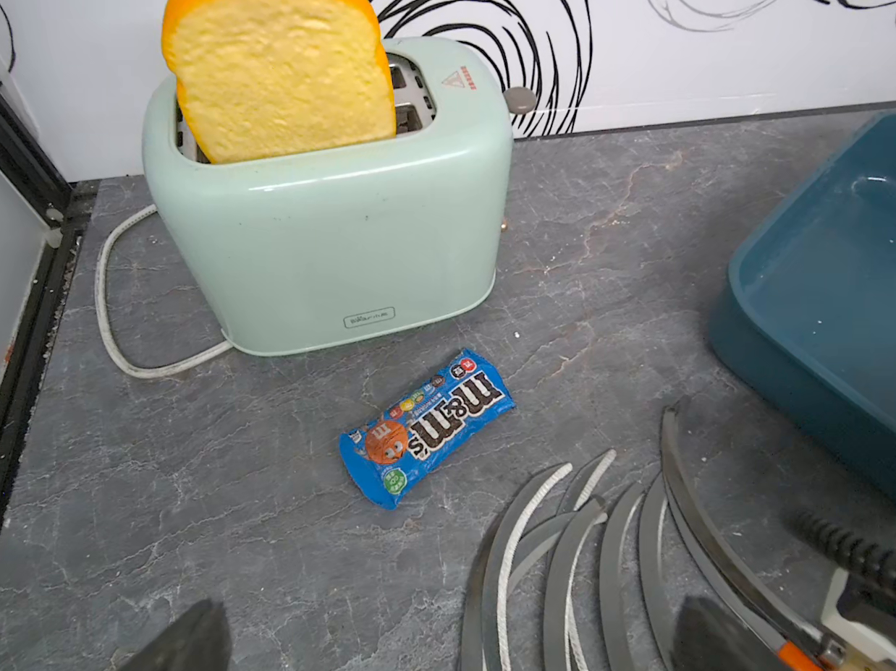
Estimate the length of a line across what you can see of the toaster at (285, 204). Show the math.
True span ≈ 20.6 cm
Endpoints: (165, 225), (509, 168)
Span in pixels = √((509 - 165)² + (225 - 168)²) = 349 px
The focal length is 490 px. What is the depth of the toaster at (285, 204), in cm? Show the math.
Depth = focal length · true span / span in pixels = 490 · 20.6 / 349 = 28.9 cm
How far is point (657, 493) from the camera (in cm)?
34.5
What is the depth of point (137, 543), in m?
0.318
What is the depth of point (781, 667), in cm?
7.1
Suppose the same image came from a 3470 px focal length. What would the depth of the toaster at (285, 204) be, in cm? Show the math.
Depth = focal length · true span / span in pixels = 3470 · 20.6 / 349 = 204.8 cm
